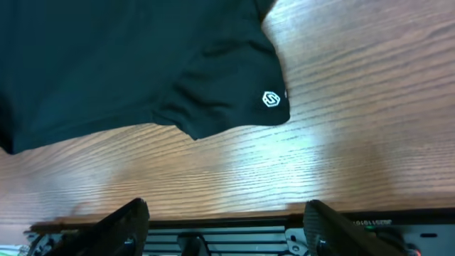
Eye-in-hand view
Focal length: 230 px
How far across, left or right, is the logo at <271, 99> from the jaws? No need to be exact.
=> right by 2 inches
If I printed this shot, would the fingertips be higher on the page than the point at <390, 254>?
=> yes
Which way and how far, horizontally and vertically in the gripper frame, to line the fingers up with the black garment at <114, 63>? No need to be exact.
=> left by 6 inches and up by 1 inch
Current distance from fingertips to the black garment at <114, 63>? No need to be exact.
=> 11 inches
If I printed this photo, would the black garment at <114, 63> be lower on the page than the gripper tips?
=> no
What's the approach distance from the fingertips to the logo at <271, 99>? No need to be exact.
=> 6 inches
